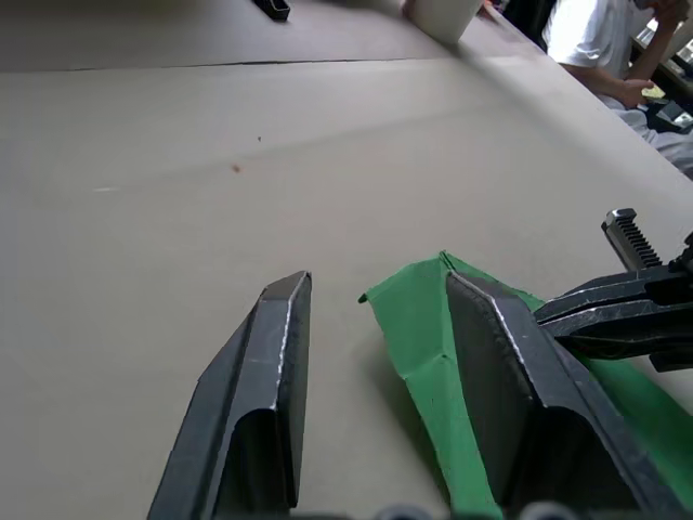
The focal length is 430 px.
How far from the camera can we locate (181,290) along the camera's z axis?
0.14 metres

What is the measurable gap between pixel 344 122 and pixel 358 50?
4.37 inches

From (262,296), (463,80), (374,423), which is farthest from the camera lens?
(463,80)

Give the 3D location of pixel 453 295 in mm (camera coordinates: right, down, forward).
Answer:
(24, 8, 97)

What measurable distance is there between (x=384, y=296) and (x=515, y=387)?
0.09m

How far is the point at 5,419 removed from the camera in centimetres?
9.6

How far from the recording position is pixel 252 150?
0.19m

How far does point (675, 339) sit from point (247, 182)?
0.603 feet

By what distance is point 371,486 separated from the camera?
121mm

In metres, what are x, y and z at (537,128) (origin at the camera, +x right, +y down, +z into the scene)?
(0.180, -0.123, 0.400)

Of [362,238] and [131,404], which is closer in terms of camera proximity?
[131,404]

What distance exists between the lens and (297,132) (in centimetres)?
21.8

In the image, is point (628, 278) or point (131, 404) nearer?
point (131, 404)

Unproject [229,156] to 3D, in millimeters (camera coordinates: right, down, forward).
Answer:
(-51, -44, 184)

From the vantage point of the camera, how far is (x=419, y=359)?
0.464 feet

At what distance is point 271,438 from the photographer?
61mm

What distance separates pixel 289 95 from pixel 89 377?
0.590 ft

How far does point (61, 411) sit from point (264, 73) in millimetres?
200

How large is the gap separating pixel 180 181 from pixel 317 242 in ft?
0.19

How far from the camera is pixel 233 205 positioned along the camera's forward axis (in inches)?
6.63

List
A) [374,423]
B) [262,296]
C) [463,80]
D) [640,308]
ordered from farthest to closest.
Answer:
[463,80]
[640,308]
[374,423]
[262,296]

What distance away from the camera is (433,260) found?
15.1cm

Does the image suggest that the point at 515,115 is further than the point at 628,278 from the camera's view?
Yes
